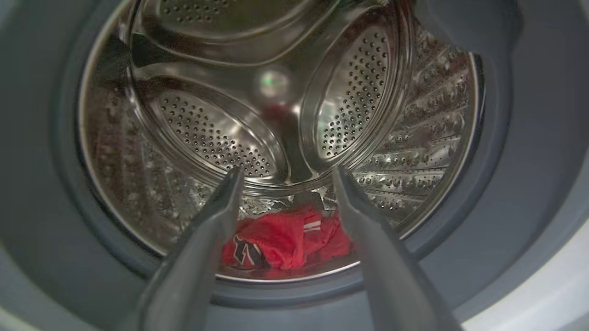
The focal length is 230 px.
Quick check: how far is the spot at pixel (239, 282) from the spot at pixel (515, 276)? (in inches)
I get 9.7 in.
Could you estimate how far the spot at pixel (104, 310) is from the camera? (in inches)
It's roughly 5.3 in from the lens.
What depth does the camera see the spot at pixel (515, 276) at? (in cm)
Maybe 15.8 cm.
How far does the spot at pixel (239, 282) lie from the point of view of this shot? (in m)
Around 0.253 m.
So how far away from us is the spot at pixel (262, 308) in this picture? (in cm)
About 23.3 cm.
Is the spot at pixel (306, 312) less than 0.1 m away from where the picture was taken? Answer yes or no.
No.
